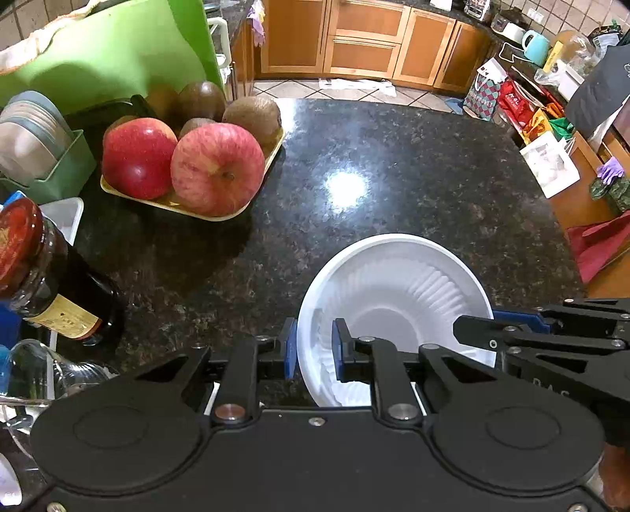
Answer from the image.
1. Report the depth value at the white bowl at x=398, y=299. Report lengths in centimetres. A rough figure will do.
20 centimetres
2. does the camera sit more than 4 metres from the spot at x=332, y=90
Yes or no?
no
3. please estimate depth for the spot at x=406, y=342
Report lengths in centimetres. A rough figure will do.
19 centimetres
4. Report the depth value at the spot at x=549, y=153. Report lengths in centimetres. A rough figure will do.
103 centimetres
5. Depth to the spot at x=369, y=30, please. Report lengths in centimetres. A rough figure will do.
169 centimetres
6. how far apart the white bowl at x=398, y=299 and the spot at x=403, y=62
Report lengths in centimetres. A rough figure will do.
248 centimetres
